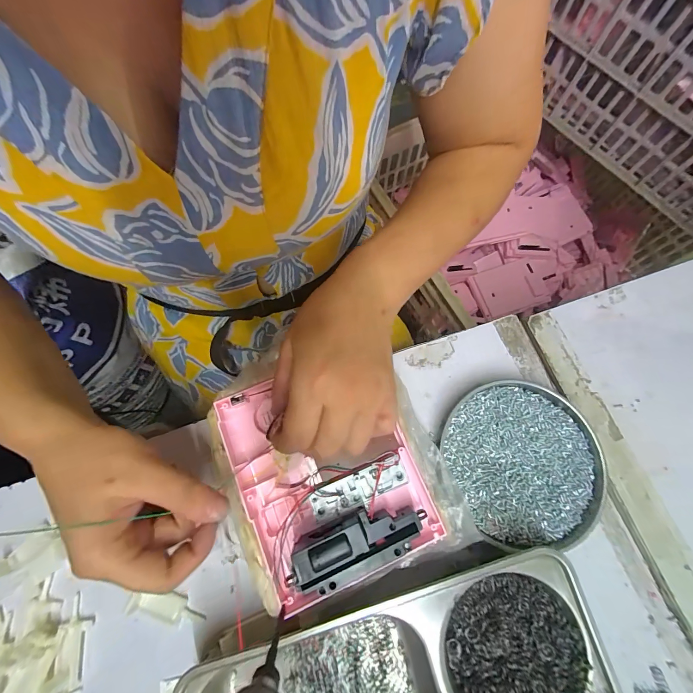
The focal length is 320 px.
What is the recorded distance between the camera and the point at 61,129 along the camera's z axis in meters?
0.142

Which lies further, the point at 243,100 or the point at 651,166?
the point at 651,166

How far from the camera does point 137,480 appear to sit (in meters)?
0.191

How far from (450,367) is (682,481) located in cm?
21.7

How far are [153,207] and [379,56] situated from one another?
0.476 ft

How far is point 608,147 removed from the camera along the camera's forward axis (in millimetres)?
678

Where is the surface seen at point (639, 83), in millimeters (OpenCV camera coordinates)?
(527, -473, 579)

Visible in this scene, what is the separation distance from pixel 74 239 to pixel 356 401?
7.35 inches

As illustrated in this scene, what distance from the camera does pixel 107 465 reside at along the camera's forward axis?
0.191 m

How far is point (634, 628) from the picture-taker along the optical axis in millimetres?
258

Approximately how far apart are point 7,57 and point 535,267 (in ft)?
2.963

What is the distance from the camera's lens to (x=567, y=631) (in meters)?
0.222

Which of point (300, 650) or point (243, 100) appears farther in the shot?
point (300, 650)

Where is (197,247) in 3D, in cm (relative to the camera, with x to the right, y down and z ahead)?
(-9.4, -6.2, 20.4)

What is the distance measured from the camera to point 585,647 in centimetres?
22.0

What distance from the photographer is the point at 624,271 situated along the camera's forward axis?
1043 millimetres

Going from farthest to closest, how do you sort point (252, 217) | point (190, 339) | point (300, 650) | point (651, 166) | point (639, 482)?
point (651, 166) > point (190, 339) > point (639, 482) > point (300, 650) > point (252, 217)

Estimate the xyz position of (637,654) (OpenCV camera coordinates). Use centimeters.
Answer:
(22.9, 24.2, 25.3)

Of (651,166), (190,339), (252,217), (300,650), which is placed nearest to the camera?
(252,217)

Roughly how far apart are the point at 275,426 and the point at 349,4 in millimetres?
253

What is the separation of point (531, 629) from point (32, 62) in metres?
0.409

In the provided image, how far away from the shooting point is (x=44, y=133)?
0.141 metres

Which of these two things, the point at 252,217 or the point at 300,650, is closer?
the point at 252,217
